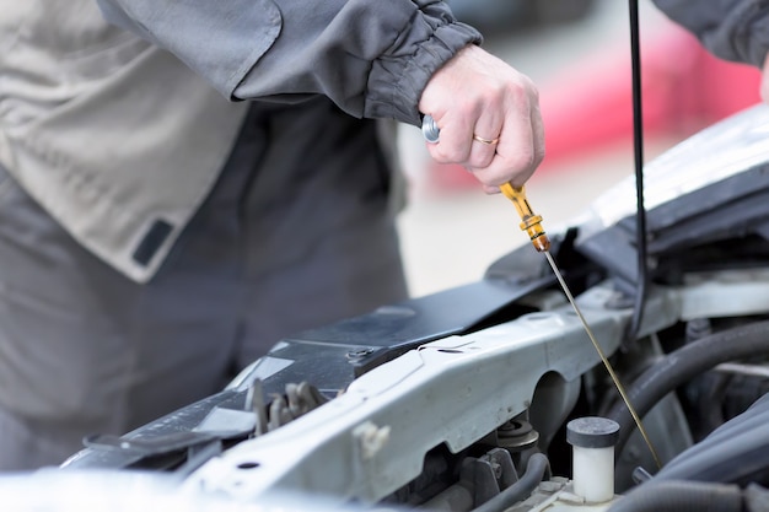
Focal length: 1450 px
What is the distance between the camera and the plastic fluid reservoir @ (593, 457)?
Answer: Looks like 109.0 centimeters.
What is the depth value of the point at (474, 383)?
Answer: The camera is 110.1 centimeters from the point at (474, 383).
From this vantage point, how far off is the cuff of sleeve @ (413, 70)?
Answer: About 117.3 centimeters.
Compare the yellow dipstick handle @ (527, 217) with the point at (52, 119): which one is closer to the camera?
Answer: It looks like the yellow dipstick handle @ (527, 217) is nearer.
